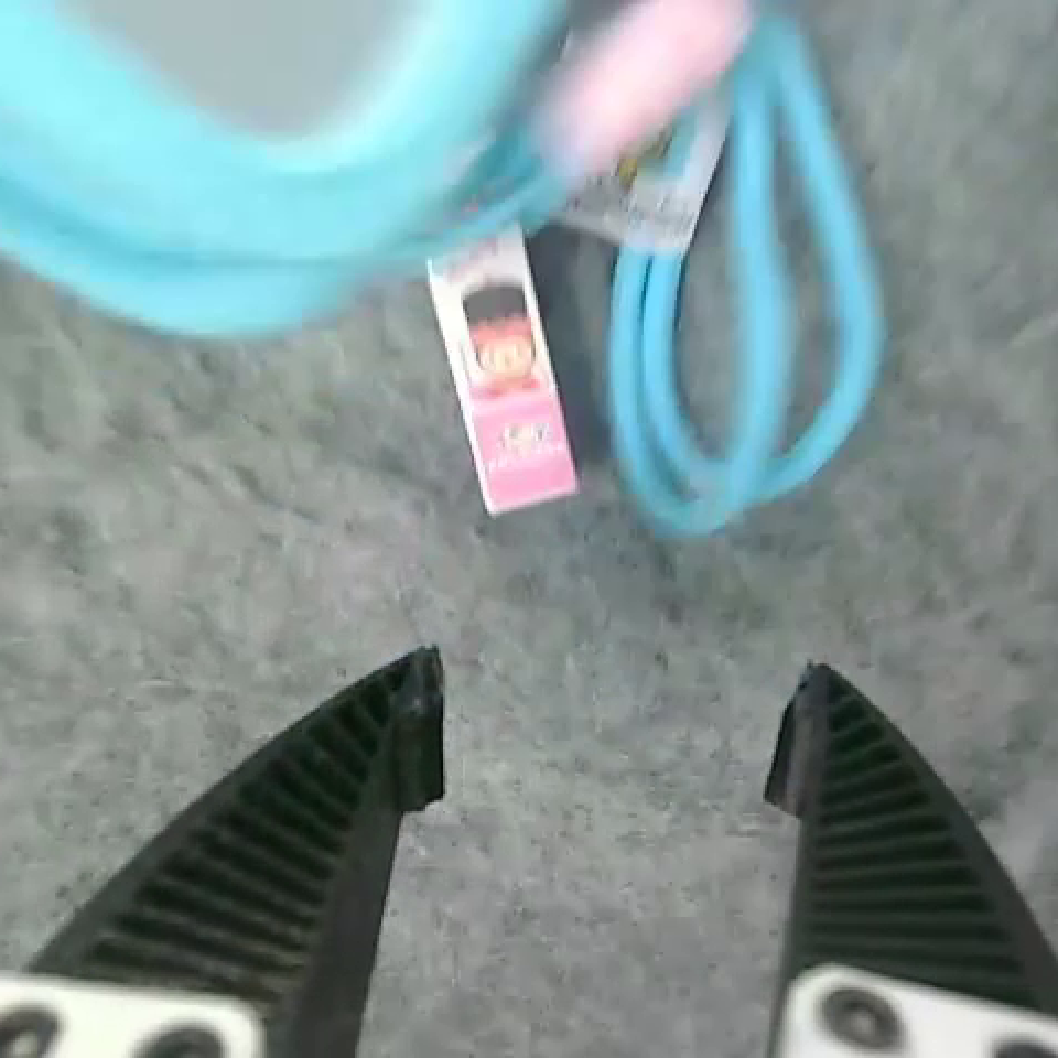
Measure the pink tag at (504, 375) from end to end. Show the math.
Physical size ≈ 4.4 cm
Edge pixels: (472, 246), (536, 503)
Apparent size = sqrt((536 - 472)^2 + (503 - 246)^2) = 265 px
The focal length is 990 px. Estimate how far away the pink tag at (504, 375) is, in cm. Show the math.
Distance from the camera = focal length * physical size / apparent size = 990 * 4.4 / 265 = 16.4 cm
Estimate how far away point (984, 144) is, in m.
0.181
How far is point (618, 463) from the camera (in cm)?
18.6
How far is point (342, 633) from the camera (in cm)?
18.8
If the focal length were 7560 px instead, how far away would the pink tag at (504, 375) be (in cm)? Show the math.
Distance from the camera = focal length * physical size / apparent size = 7560 * 4.4 / 265 = 125.5 cm
